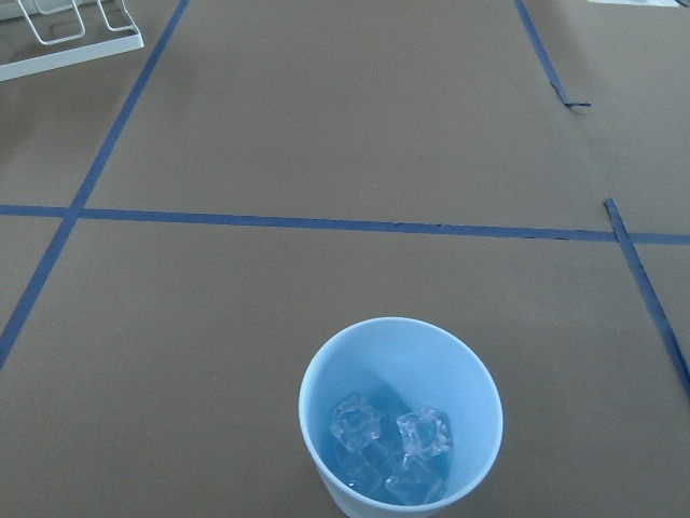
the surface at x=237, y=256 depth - 34.5 cm
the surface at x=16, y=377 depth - 28.4 cm
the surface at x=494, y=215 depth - 37.9 cm
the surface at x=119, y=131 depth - 42.7 cm
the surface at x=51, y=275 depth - 32.9 cm
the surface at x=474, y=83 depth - 49.5 cm
